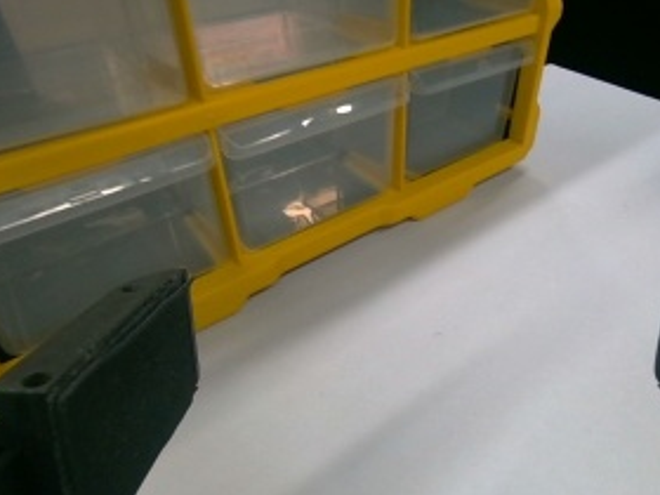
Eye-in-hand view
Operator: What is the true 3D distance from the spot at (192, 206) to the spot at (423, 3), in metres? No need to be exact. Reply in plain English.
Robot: The segment joining the spot at (192, 206) and the spot at (423, 3) has a length of 0.17 metres.
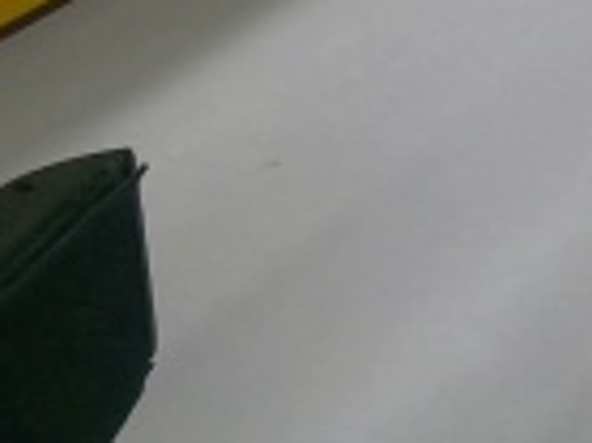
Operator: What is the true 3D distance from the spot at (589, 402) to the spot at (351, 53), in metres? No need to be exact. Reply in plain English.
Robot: The segment joining the spot at (589, 402) and the spot at (351, 53) has a length of 0.12 metres.
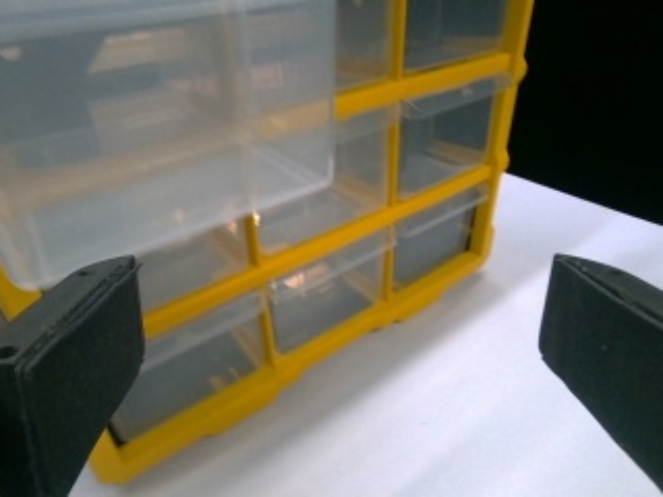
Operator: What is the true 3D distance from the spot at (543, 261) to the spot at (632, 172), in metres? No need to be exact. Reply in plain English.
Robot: The segment joining the spot at (543, 261) and the spot at (632, 172) has a length of 0.73 metres.
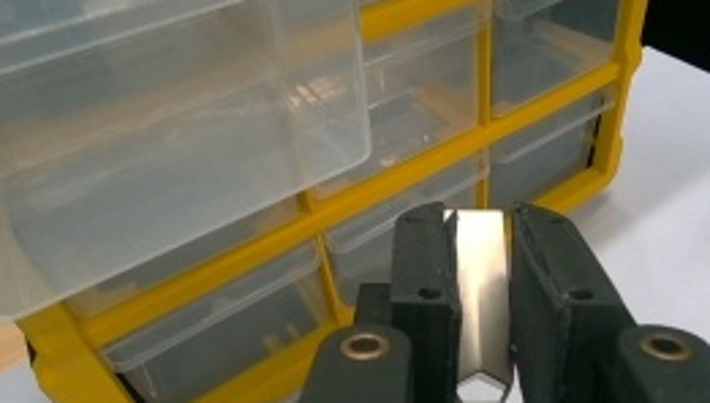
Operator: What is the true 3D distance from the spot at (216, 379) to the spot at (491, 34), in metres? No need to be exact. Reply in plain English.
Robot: The segment joining the spot at (216, 379) and the spot at (491, 34) has a length of 0.25 metres.
